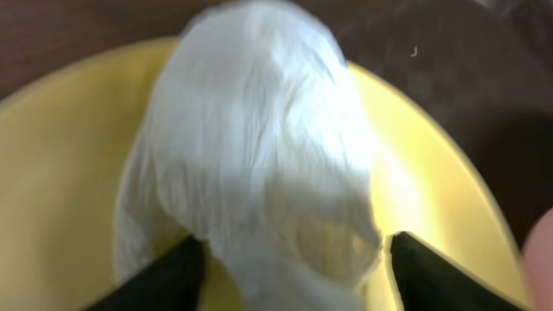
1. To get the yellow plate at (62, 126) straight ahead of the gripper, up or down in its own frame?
up
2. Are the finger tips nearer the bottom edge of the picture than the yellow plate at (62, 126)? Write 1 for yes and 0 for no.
1
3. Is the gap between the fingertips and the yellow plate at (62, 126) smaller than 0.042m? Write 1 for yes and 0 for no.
0
